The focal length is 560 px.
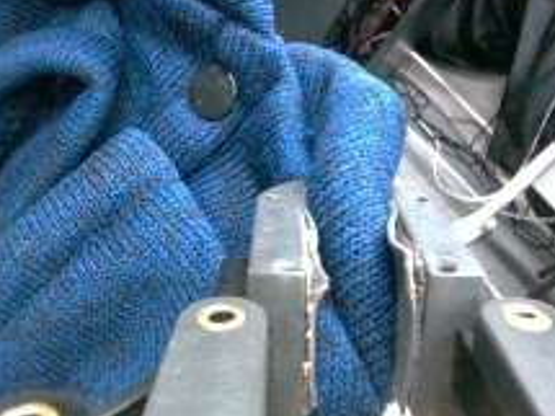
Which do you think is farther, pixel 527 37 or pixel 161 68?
pixel 527 37

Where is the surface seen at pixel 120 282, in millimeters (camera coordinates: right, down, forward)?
(-27, 13, 98)

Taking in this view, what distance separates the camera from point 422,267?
0.074m

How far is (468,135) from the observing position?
7.085ft

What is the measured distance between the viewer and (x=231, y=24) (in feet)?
0.413

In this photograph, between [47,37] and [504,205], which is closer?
[47,37]

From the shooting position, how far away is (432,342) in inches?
2.91

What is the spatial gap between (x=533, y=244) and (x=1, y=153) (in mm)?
1994

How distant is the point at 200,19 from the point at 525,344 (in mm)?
97

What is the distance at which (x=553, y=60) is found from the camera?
176.1cm

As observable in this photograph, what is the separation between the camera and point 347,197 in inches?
3.29

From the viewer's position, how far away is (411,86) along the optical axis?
2244mm

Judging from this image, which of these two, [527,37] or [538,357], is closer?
[538,357]

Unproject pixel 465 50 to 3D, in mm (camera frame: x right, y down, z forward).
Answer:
(705, -588, 2060)

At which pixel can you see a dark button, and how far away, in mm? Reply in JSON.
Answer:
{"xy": [215, 91], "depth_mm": 128}

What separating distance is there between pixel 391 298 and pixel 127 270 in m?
0.046

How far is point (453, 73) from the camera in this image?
219.2 cm
